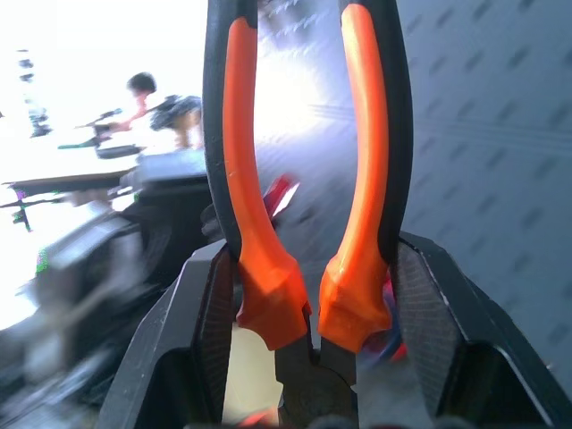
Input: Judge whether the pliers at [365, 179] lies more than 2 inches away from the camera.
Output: yes
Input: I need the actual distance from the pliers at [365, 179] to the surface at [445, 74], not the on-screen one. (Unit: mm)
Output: 160 millimetres
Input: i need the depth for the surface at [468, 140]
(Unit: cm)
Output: 19.4 centimetres
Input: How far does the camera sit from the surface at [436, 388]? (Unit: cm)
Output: 7.1 centimetres
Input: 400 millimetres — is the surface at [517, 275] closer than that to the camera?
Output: yes
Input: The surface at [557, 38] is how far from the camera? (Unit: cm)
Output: 15.3 centimetres
